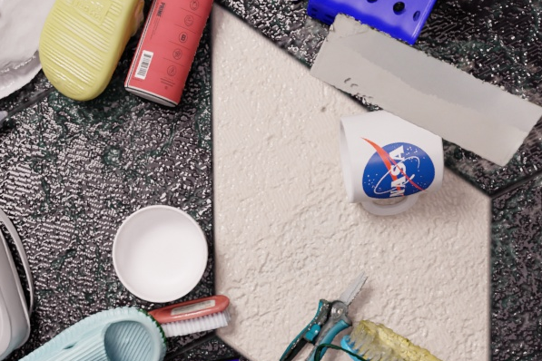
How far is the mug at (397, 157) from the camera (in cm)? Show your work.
Endpoints: (386, 111), (386, 215)
Physical size ≈ 10.9 cm
Apparent size = 215 - 111 = 104 px
Focal length ≈ 830 px
Distance = focal length * physical size / apparent size = 830 * 10.9 / 104 = 87.0 cm
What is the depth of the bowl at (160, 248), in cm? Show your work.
Endpoints: (159, 204), (159, 303)
Physical size ≈ 10.8 cm
Apparent size = 303 - 204 = 99 px
Distance = focal length * physical size / apparent size = 830 * 10.8 / 99 = 90.5 cm
